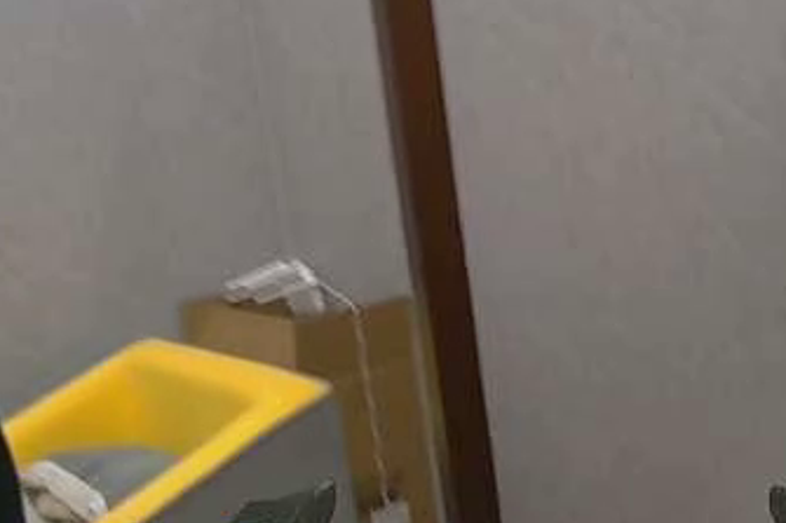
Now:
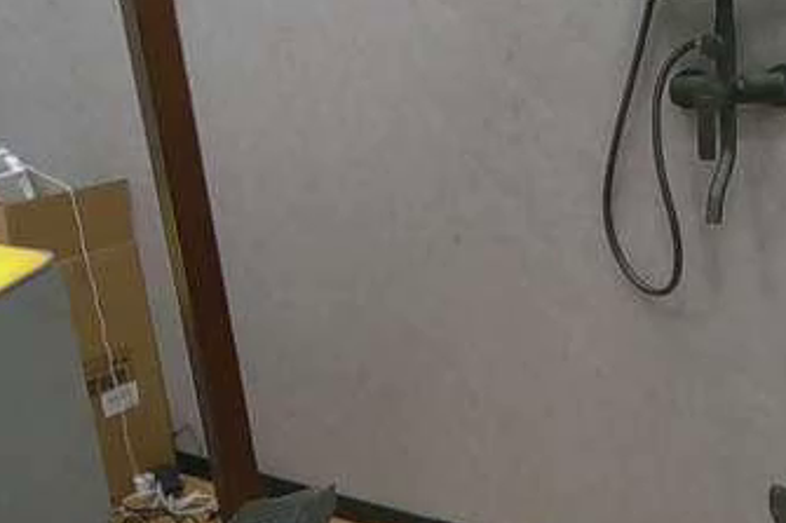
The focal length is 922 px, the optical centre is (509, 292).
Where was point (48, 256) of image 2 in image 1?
[324, 387]
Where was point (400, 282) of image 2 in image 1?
[690, 428]
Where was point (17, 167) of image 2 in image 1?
[311, 281]
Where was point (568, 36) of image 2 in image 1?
out of view
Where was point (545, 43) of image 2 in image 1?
out of view
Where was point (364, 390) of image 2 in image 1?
out of view
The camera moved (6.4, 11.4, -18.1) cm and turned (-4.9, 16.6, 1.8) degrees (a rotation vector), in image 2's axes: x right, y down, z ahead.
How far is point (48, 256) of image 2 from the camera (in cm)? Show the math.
Match in image 1: (324, 387)
Lens distortion: small
Corrected for the turn = (324, 387) rotated by (4.9, -16.6, -1.8) degrees = (24, 324)
Parallax in y = 324 - 256 = 68 px
Pixels from centre = 324 - 292 = 32 px
Depth = (focal length * move down - pixels from centre * move ahead) / parallax = (922 * 11.4 - 32 * (-18.1)) / 68 = (10510.8 - (-579.2)) / 68 = 11090 / 68 = 163.1 cm
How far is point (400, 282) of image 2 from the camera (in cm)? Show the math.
Match in image 1: (690, 428)
Lens distortion: small
Corrected for the turn = (690, 428) rotated by (4.9, -16.6, -1.8) degrees = (423, 345)
Parallax in y = 345 - 282 = 63 px
Pixels from centre = 345 - 292 = 53 px
Depth = (focal length * move down - pixels from centre * move ahead) / parallax = (922 * 11.4 - 53 * (-18.1)) / 63 = (10510.8 - (-959.3)) / 63 = 11470.1 / 63 = 182.1 cm
